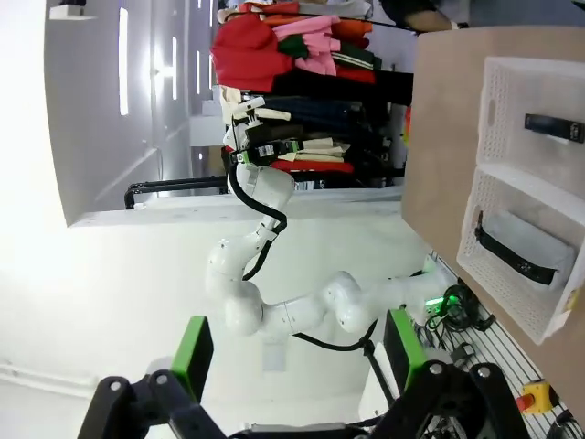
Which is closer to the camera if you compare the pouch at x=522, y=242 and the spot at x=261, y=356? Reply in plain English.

When the pouch at x=522, y=242 and the spot at x=261, y=356 are compared by distance to the camera, the closer is the pouch at x=522, y=242.

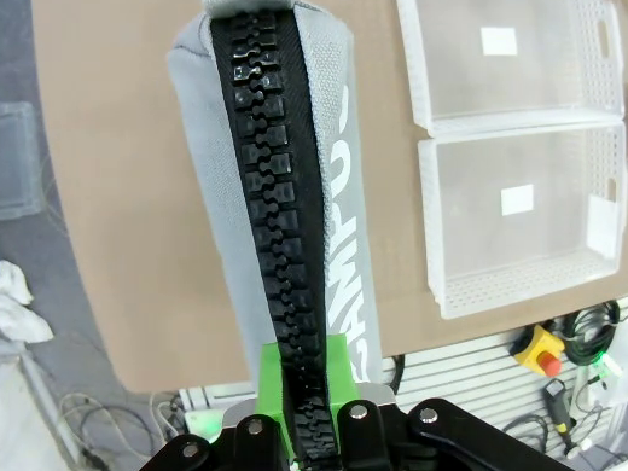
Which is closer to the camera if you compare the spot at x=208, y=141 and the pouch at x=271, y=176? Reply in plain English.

When the spot at x=208, y=141 and the pouch at x=271, y=176 are compared by distance to the camera, the closer is the pouch at x=271, y=176.

